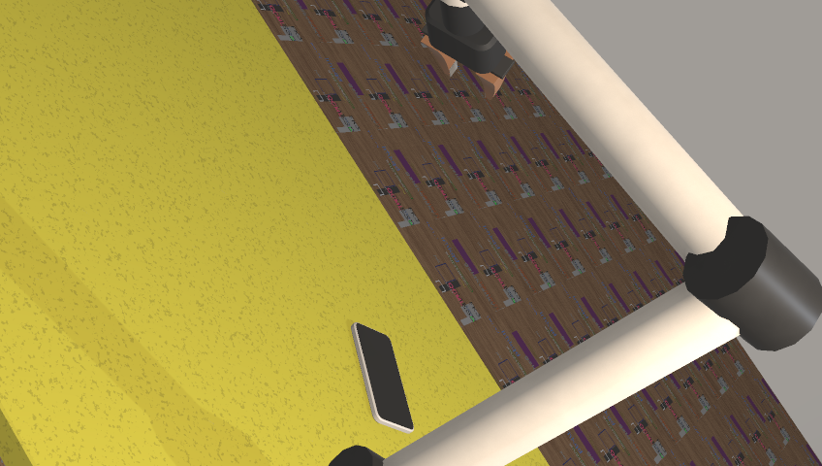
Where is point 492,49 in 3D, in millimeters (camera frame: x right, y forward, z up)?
(87, 1347, 194)

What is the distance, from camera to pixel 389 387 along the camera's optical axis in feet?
4.983

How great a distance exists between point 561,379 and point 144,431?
386 millimetres

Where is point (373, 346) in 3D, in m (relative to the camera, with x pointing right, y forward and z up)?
(-0.045, 1.547, -0.137)

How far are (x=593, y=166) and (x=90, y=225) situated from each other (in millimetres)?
4449

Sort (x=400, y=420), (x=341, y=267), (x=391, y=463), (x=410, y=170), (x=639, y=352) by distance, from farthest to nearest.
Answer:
(x=410, y=170), (x=341, y=267), (x=400, y=420), (x=391, y=463), (x=639, y=352)

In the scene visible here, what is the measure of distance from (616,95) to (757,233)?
179mm

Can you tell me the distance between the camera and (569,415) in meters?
1.071

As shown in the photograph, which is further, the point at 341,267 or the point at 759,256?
the point at 341,267

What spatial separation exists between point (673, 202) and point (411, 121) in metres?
3.279

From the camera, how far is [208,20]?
5.655ft

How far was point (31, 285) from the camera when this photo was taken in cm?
115.8

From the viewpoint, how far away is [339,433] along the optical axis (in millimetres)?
1400

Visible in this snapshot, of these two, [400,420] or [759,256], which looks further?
[400,420]

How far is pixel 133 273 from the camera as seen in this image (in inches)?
50.49

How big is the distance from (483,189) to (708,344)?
341.7 centimetres

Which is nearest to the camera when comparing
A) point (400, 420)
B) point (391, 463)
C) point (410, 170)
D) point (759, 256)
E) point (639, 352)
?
point (759, 256)

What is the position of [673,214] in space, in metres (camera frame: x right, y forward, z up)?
(0.211, 1.024, 0.015)

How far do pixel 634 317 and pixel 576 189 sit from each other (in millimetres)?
4196

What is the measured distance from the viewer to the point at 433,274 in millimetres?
3742

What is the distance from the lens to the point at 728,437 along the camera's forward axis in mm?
4895

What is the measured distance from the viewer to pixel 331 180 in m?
1.731

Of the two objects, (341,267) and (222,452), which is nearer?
(222,452)
